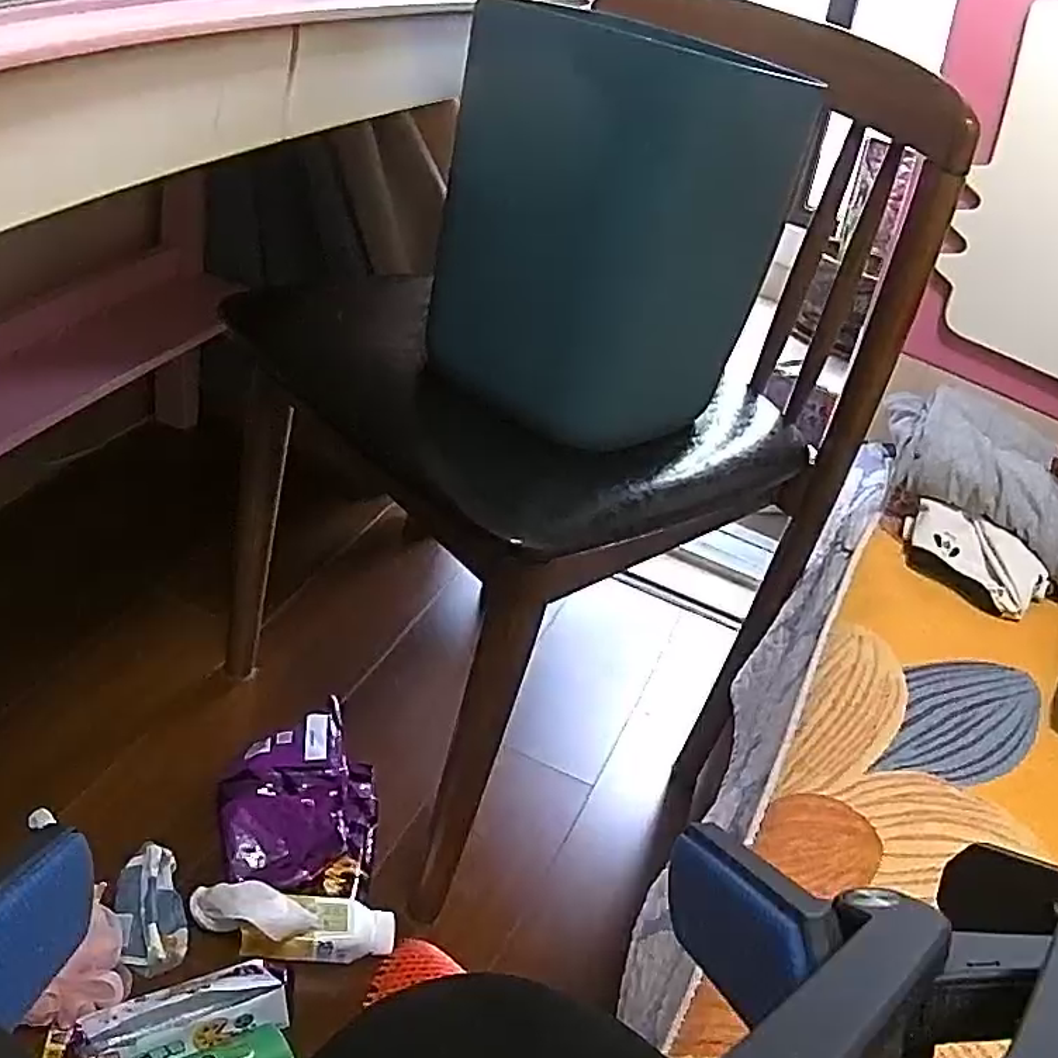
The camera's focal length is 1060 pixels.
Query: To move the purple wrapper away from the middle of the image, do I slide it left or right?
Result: left
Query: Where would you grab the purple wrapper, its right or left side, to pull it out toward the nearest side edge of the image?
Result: left
